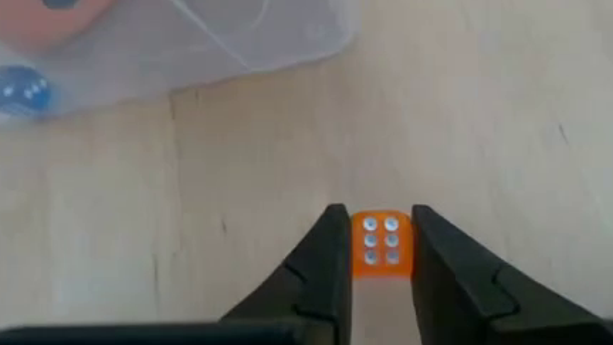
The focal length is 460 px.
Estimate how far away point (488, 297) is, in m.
0.07
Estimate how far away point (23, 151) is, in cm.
16.2
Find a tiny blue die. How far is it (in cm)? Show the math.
Location: (19, 88)
Edge pixels: (19, 66), (19, 115)
Size in pixels = 115 - 66 = 49 px
Actual size ≈ 1.7 cm
Distance from the camera = focal length × actual size / size in pixels = 460 × 1.7 / 49 = 16.0 cm
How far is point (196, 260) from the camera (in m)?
0.14
